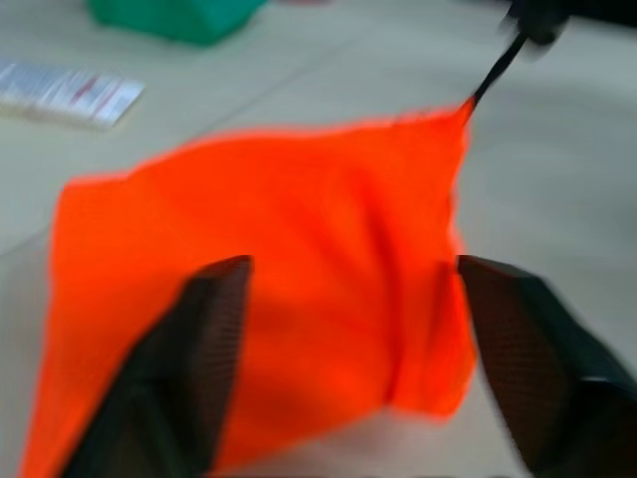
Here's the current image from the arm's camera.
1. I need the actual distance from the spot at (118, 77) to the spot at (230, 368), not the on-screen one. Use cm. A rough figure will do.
About 36 cm apart.
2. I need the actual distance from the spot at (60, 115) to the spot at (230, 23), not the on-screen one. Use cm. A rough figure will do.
About 20 cm apart.
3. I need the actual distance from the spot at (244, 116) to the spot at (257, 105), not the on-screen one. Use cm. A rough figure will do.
About 2 cm apart.
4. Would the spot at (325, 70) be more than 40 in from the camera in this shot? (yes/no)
No.
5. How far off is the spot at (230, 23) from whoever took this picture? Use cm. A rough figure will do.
The spot at (230, 23) sits about 40 cm away.
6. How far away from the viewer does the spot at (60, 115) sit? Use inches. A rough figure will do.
Somewhere near 11 in.
